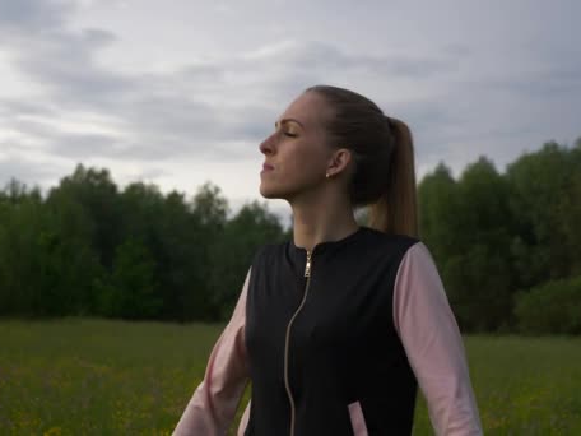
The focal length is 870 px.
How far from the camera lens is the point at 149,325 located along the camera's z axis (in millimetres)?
36582

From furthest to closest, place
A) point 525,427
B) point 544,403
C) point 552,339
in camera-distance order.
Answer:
point 552,339 → point 544,403 → point 525,427

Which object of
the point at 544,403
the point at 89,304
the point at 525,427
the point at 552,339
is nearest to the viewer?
the point at 525,427

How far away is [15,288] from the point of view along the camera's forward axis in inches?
1798

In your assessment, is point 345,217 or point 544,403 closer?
point 345,217

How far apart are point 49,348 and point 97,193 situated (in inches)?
1866

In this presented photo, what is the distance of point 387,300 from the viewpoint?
2.43m

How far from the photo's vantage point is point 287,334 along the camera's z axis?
253cm

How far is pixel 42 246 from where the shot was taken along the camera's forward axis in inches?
1927

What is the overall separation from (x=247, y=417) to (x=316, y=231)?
623mm

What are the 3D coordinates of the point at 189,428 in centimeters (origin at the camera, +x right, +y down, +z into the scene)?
(-32, 67, 280)

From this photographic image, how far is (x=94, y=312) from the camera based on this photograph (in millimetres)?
59179

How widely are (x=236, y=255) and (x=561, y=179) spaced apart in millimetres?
26466

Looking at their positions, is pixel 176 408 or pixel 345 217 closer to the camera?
pixel 345 217

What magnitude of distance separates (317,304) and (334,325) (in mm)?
95

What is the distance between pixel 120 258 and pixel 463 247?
23.8 meters

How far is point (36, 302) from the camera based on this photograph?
47.2m

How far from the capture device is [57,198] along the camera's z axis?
62158 mm

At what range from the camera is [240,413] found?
8.59 metres

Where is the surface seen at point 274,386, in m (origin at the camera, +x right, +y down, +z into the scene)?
(-0.05, 0.49, 2.55)

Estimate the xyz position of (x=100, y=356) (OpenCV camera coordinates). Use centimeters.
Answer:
(-385, 280, 1786)

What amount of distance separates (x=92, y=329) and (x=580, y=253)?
31.2m
